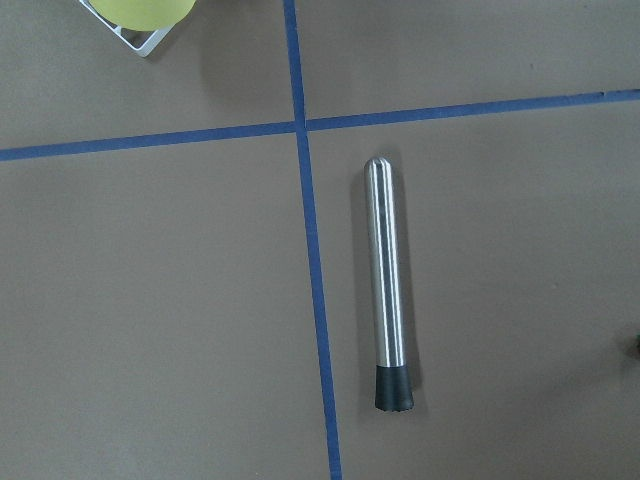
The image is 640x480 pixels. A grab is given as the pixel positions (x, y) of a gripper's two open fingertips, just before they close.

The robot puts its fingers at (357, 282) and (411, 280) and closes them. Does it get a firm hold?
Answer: Yes

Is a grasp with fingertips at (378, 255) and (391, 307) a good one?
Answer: No

